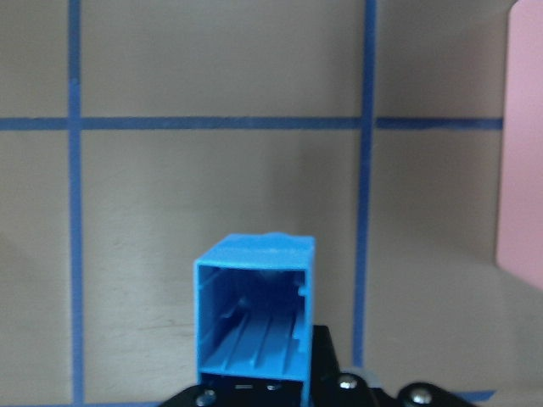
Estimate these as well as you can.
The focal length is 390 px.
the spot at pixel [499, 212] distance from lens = 33.5 cm
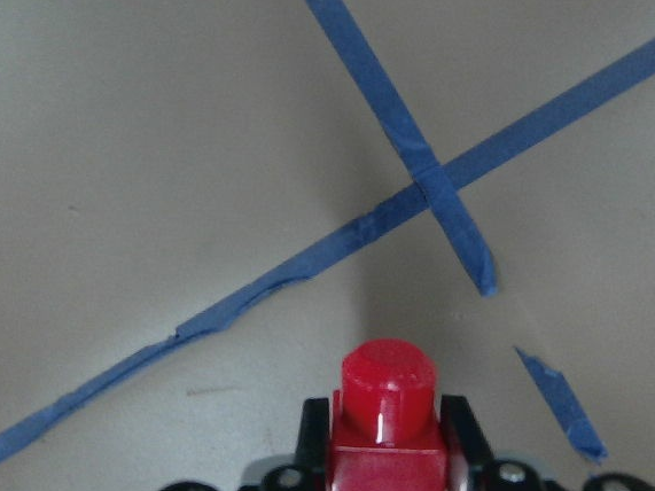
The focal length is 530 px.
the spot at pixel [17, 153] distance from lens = 18.6 cm
